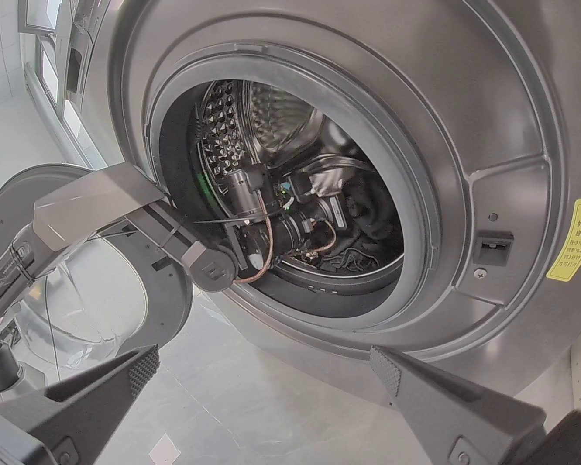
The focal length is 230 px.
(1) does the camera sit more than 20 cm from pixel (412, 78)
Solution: nope
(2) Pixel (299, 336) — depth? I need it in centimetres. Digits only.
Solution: 33.8
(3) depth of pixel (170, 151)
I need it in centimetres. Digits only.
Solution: 24.0
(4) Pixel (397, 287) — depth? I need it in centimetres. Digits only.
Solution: 17.1
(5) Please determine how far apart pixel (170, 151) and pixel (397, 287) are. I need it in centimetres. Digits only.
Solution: 27.7
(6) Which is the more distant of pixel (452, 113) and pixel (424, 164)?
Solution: pixel (424, 164)
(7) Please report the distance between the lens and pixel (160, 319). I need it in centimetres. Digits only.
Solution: 37.6
